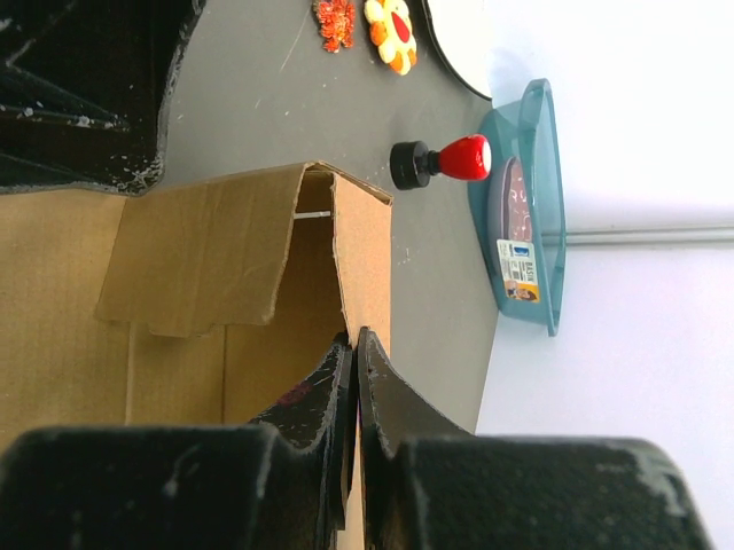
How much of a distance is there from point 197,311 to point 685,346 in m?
0.72

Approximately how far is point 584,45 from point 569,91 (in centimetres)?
6.6

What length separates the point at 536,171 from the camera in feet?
2.44

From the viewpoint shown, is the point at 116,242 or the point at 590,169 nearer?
the point at 116,242

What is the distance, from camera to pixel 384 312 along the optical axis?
164 mm

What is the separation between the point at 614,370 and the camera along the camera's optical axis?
0.66m

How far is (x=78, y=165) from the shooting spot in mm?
114

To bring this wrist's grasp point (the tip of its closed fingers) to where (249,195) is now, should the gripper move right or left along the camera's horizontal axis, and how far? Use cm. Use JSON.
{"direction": "left", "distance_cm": 3.2}

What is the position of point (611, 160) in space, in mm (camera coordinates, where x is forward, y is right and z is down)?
(722, 397, -191)

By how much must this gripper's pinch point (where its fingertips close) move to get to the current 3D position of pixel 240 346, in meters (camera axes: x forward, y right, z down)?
(0.054, -0.053, 0.010)

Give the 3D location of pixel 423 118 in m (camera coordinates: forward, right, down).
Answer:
(0.442, 0.056, -0.158)

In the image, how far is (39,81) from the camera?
8.6 cm

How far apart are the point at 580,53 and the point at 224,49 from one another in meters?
0.58

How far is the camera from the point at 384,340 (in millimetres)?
163

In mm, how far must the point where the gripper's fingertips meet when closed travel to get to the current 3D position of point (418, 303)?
288

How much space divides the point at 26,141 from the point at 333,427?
0.09 metres

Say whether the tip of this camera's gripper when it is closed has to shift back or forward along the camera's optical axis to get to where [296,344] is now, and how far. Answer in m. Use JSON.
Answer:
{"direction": "forward", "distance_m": 0.034}

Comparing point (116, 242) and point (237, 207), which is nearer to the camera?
point (237, 207)

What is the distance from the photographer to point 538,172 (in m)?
0.75

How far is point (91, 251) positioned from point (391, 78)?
0.29 meters

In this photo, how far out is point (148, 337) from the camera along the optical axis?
0.586 ft

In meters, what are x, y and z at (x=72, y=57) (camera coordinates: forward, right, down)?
(0.086, -0.057, -0.043)

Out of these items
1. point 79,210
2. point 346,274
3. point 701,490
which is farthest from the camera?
point 701,490

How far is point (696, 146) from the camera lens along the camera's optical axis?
0.66 meters

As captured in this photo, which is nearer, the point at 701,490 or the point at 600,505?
the point at 600,505

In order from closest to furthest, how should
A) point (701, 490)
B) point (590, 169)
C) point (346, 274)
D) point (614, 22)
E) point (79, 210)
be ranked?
point (346, 274) → point (79, 210) → point (701, 490) → point (614, 22) → point (590, 169)

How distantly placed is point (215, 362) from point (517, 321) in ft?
2.13
